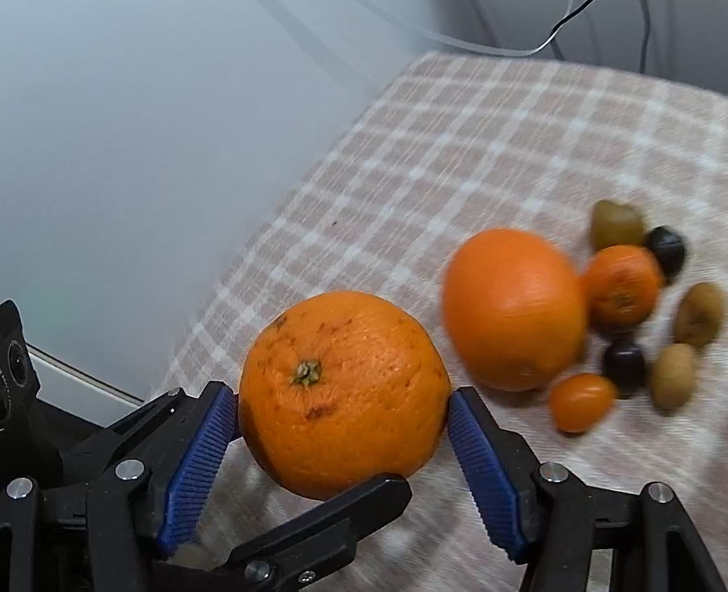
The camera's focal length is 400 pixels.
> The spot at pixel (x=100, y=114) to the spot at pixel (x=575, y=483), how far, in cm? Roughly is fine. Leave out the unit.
34
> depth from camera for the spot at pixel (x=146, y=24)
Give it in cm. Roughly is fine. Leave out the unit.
22
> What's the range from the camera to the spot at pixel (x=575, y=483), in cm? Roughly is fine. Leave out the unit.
7
